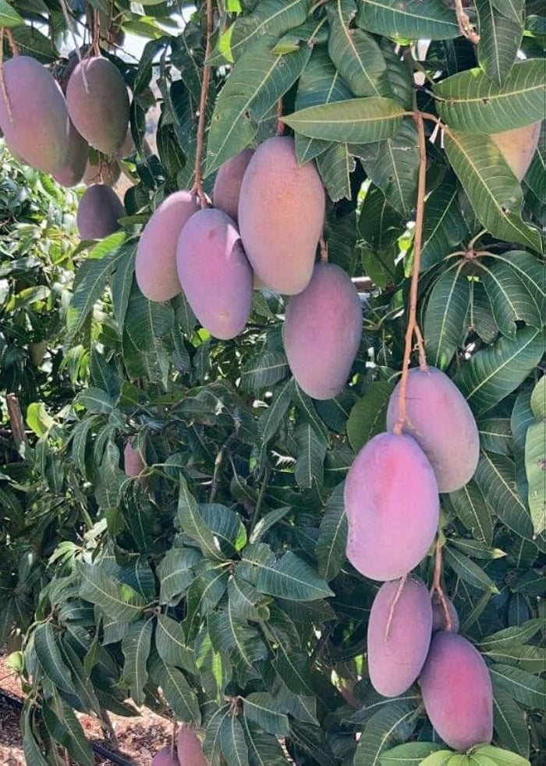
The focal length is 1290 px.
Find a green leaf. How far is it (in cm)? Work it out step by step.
Position in the image: (250, 97)
Opposite edges: (205, 172), (303, 46)
Apparent size = sqrt((303 - 205)^2 + (172 - 46)^2) = 160 px
True size ≈ 13.4 cm
Depth = focal length * true size / apparent size = 1290 * 13.4 / 160 = 108.0 cm
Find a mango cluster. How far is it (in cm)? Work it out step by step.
Position in the image: (404, 542)
Opposite edges: (410, 370), (451, 745)
Apparent size = sqrt((451 - 410)^2 + (745 - 370)^2) = 377 px
True size ≈ 32.7 cm
Depth = focal length * true size / apparent size = 1290 * 32.7 / 377 = 111.9 cm
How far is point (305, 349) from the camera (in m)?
1.204
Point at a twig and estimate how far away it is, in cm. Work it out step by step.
Position in the image: (414, 278)
Opposite edges: (400, 432), (421, 116)
Apparent size = sqrt((421 - 400)^2 + (432 - 116)^2) = 317 px
True size ≈ 26.7 cm
Depth = focal length * true size / apparent size = 1290 * 26.7 / 317 = 108.7 cm
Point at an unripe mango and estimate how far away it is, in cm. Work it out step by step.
Position in the image: (281, 215)
Opposite edges: (276, 137), (285, 293)
Apparent size = sqrt((285 - 276)^2 + (293 - 137)^2) = 156 px
True size ≈ 13.5 cm
Depth = focal length * true size / apparent size = 1290 * 13.5 / 156 = 111.6 cm
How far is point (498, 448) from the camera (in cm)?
123.1
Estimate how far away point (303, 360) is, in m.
1.213
